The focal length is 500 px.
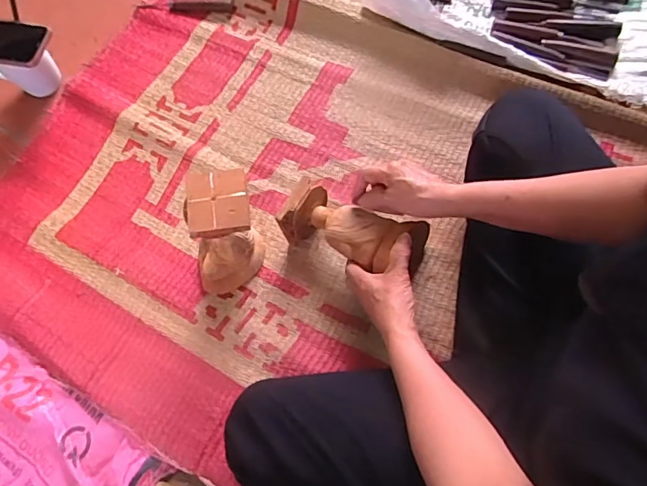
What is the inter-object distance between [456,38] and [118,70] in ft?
1.885

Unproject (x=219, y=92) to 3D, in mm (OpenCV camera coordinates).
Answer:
(-175, -253, 847)

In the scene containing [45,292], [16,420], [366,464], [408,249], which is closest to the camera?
[366,464]

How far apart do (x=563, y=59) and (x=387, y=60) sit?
0.268 m

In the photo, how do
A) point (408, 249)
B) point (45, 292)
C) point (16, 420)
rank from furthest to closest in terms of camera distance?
point (45, 292) > point (16, 420) > point (408, 249)

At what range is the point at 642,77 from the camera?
0.745 meters

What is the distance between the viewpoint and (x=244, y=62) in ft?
2.792

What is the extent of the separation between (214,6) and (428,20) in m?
0.382

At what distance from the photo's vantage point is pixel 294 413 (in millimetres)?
518

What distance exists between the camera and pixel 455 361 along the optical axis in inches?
22.22

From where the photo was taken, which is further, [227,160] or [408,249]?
[227,160]

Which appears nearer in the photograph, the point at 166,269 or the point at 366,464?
the point at 366,464

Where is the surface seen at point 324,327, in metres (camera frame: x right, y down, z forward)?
(0.002, 0.114, 0.677)

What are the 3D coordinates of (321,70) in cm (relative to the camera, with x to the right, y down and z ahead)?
(-0.3, -28.6, 83.3)

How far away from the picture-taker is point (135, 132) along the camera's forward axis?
82.7 centimetres

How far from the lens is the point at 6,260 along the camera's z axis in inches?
29.62

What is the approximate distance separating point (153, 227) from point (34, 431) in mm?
312

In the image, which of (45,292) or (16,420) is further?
(45,292)

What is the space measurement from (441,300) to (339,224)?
17.3cm

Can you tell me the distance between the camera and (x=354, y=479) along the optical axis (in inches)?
19.20

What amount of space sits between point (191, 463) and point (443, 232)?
1.477 feet

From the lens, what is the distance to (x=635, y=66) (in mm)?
753

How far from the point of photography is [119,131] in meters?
0.831
